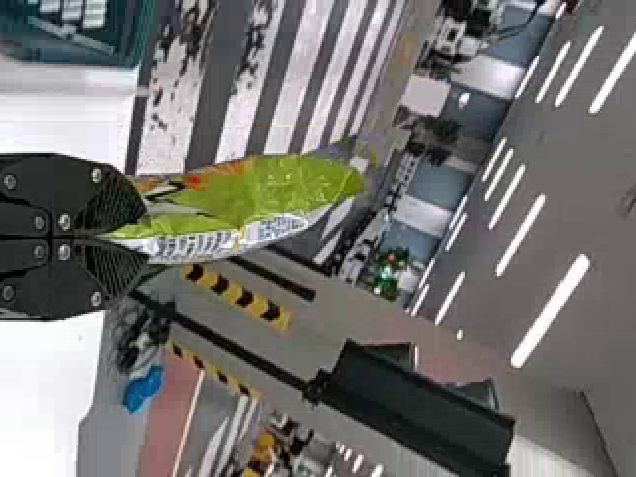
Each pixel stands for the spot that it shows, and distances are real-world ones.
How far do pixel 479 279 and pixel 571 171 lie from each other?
8.275ft

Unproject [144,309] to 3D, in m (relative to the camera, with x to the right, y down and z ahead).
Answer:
(-1.044, 0.425, 2.511)

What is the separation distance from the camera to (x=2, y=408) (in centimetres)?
63.7

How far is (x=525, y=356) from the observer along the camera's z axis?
4.110 metres

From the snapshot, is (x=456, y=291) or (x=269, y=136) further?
(x=456, y=291)

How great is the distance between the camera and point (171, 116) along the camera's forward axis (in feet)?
6.625

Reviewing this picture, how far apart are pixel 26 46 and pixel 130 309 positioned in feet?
7.579

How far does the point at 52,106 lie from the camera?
0.503 metres

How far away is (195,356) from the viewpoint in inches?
115.06

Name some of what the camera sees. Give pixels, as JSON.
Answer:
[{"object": "green bag", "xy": [271, 195]}]

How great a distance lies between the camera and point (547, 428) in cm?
251.6

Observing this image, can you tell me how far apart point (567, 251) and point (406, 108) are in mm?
5531

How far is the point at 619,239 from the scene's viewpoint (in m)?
3.475

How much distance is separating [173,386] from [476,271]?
5.984 meters

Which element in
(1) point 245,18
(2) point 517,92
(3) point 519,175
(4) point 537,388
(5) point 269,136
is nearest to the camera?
(1) point 245,18

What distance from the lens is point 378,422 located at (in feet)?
5.629

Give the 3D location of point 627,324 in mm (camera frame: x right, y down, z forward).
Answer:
(1953, 550, 2875)

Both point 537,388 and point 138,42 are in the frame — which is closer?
point 138,42
